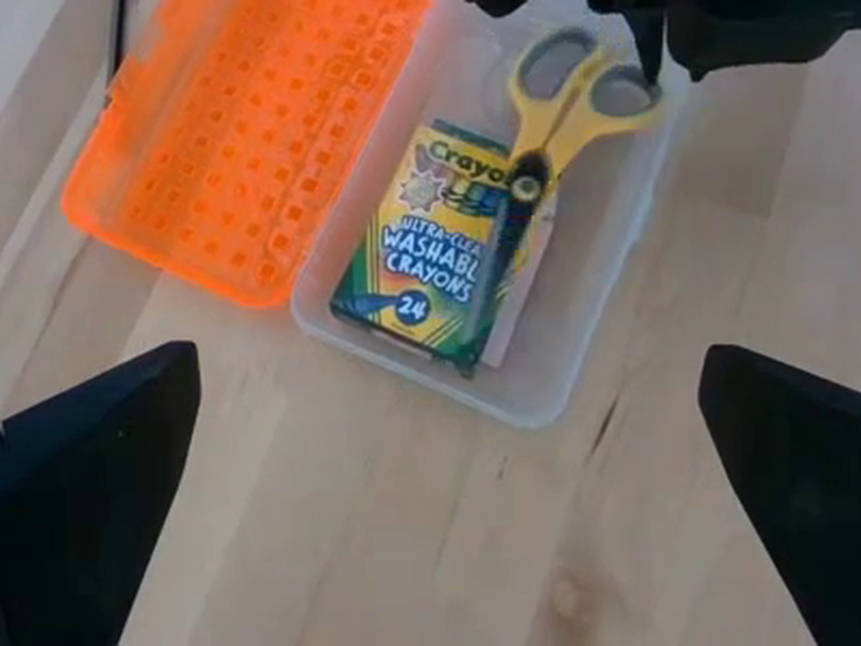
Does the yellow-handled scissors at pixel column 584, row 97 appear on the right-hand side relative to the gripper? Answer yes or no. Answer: Yes
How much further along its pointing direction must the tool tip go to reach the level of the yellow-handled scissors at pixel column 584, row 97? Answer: 25.5 cm
